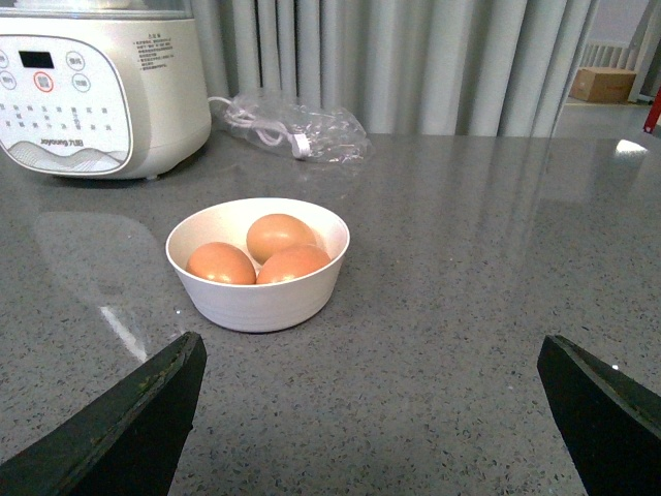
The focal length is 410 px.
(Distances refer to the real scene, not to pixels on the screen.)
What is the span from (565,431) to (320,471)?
12.4 centimetres

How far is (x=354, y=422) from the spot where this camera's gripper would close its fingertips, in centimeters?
12.2

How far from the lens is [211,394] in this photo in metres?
0.22

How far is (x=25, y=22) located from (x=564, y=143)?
2.319ft

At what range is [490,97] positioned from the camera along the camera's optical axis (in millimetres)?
665

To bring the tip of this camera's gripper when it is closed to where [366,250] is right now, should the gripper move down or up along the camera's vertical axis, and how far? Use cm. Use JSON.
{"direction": "up", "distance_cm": 2.4}

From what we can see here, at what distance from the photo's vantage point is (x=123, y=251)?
0.34 m

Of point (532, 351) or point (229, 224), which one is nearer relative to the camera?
point (532, 351)

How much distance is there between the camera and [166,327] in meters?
0.26

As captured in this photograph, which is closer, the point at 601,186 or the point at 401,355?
the point at 401,355

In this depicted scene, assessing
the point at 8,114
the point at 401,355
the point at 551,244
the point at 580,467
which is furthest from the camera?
the point at 8,114

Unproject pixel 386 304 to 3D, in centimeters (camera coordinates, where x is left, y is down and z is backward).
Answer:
(-3.9, 3.6, -28.7)

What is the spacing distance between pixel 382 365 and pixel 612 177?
470mm

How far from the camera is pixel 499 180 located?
0.51m

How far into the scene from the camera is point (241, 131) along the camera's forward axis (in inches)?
24.97

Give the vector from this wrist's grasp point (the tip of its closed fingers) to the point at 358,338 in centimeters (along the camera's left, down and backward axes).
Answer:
(-0.9, 3.1, -15.7)

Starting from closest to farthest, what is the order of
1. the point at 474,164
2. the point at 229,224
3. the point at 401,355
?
the point at 401,355 → the point at 229,224 → the point at 474,164

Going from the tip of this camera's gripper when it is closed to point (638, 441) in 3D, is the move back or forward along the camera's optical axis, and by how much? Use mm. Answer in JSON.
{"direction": "back", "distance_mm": 29}

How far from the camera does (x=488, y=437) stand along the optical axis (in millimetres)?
199

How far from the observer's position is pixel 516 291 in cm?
30.4

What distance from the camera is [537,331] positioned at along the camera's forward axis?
10.46 inches

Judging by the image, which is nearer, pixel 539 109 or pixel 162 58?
pixel 162 58

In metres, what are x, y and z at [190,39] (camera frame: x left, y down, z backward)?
(0.163, -0.247, -0.472)

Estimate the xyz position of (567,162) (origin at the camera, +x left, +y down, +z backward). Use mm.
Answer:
(-331, -126, -572)

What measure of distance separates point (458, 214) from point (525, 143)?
1.055 ft

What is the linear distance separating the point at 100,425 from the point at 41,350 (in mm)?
224

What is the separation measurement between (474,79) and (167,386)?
2.346ft
